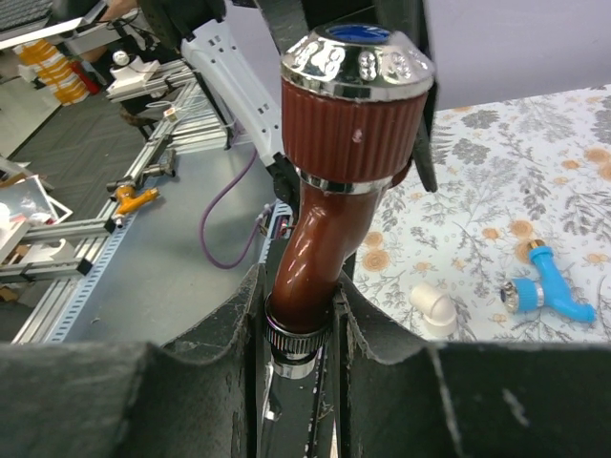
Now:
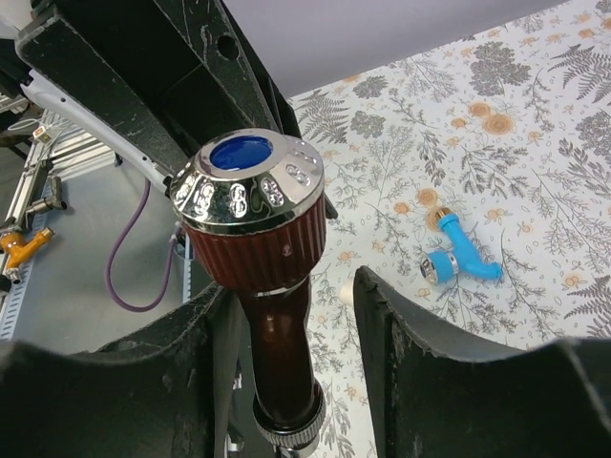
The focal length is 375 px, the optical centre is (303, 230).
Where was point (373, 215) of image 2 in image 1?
[459, 234]
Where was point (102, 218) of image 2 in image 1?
[202, 189]
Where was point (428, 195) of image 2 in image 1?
[522, 226]
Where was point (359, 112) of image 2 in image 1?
[464, 139]
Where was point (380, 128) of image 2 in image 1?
[483, 157]
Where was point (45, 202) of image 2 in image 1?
[159, 167]
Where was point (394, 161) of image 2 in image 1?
[492, 189]
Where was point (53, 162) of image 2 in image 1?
[173, 139]
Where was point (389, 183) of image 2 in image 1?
[481, 208]
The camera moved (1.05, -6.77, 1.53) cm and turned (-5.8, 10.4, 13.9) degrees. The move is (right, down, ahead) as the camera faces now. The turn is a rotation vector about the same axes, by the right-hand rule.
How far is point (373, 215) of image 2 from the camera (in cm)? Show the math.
Same point in image 1: (459, 234)
Lens distortion: small
Corrected for the turn = (459, 234) rotated by (5.8, -10.4, -13.9) degrees = (378, 169)
Parallax in y = 169 - 215 = -46 px
Pixels from centre = 169 - 230 = -61 px
Depth = (focal length * move down - pixels from centre * move ahead) / parallax = (375 * (-6.77) - (-61) * 1.53) / (-46) = (-2538.75 - (-93.33)) / (-46) = -2445.42 / (-46) = 53.2 cm
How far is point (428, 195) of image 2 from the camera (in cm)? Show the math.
Same point in image 1: (522, 226)
Lens distortion: small
Corrected for the turn = (522, 226) rotated by (5.8, -10.4, -13.9) degrees = (430, 149)
Parallax in y = 149 - 195 = -46 px
Pixels from centre = 149 - 230 = -81 px
Depth = (focal length * move down - pixels from centre * move ahead) / parallax = (375 * (-6.77) - (-81) * 1.53) / (-46) = (-2538.75 - (-123.93)) / (-46) = -2414.82 / (-46) = 52.5 cm
